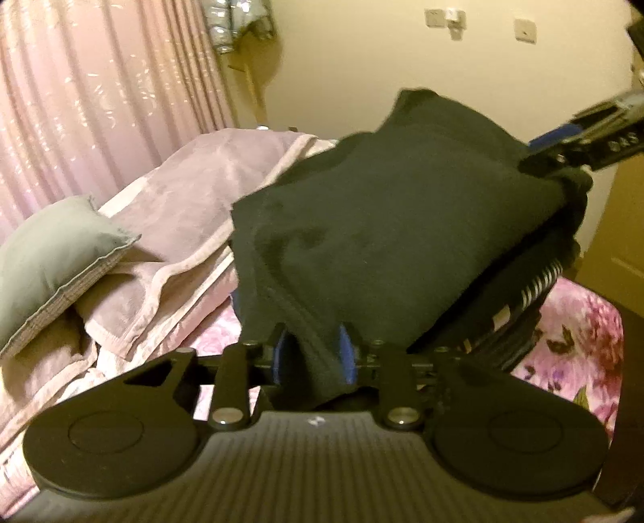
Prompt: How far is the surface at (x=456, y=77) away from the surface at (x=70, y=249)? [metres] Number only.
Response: 1.287

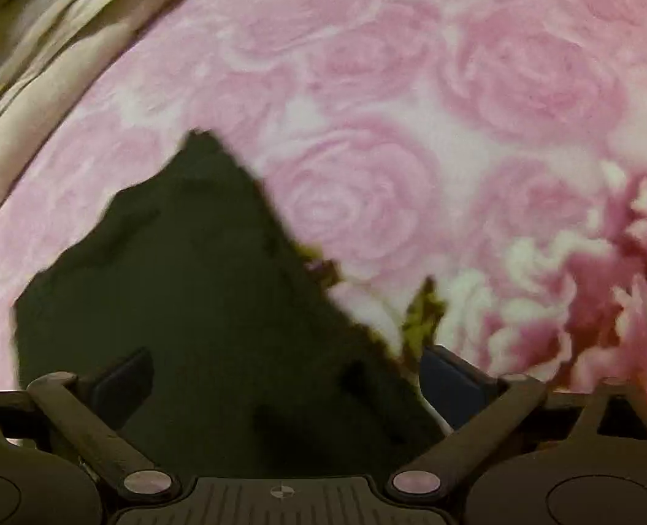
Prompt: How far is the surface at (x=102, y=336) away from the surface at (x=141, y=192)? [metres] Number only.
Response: 0.117

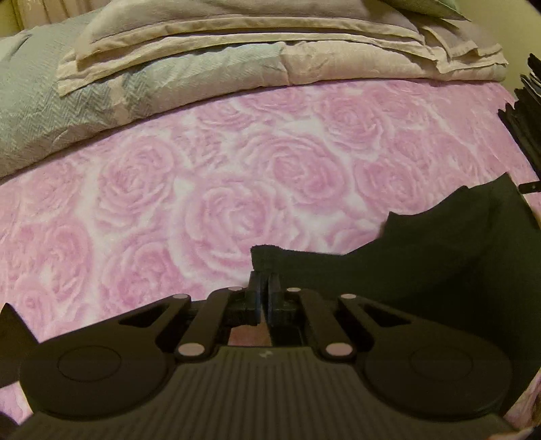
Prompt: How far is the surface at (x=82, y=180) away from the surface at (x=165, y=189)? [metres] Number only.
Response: 0.152

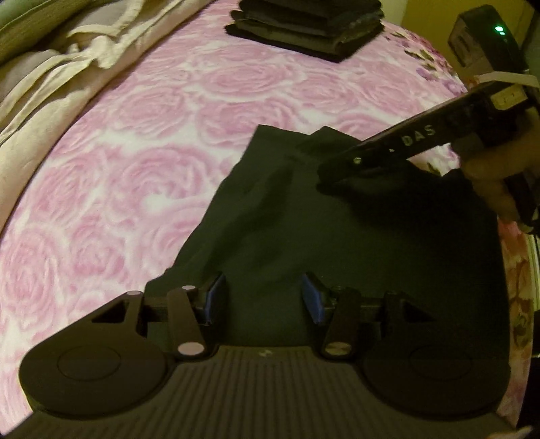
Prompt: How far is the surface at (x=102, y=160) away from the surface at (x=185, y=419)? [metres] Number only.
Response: 0.324

